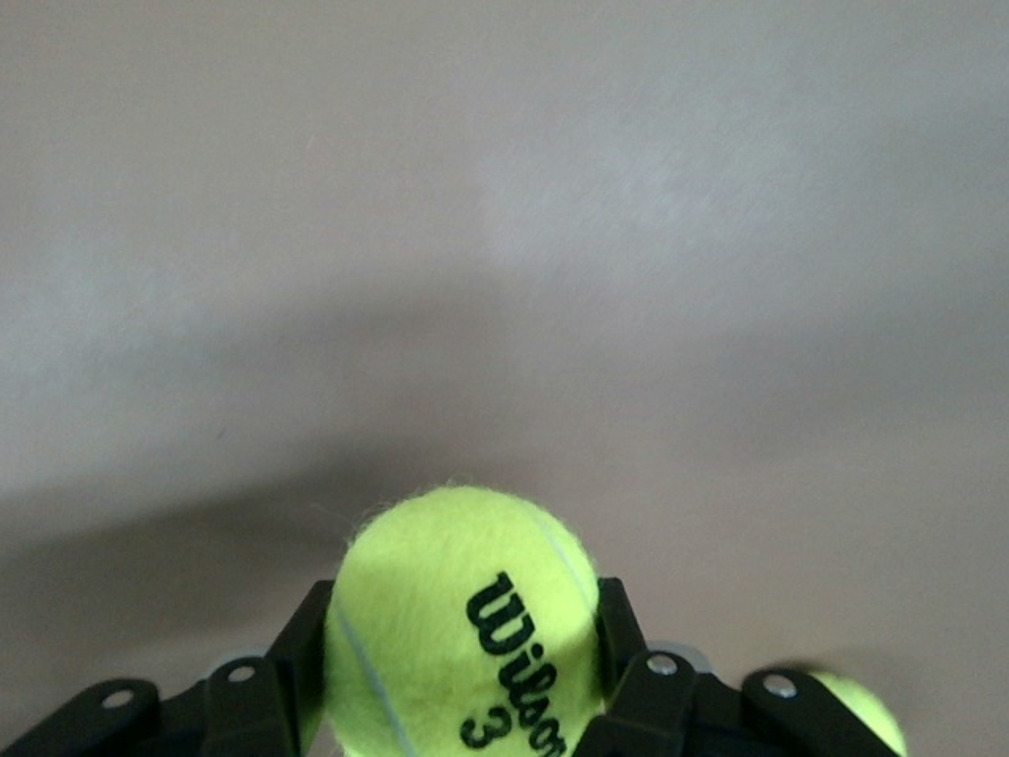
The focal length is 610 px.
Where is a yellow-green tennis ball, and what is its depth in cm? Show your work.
Pixel: (464, 645)
Endpoints: (327, 622), (593, 622)
Span in the image = 593 - 327 = 266 px
Real span ~ 5.8 cm
Distance from the camera = focal length * real span / span in the image = 610 * 5.8 / 266 = 13.3 cm
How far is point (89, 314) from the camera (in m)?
0.305
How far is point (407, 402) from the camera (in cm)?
31.5
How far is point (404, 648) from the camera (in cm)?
12.2
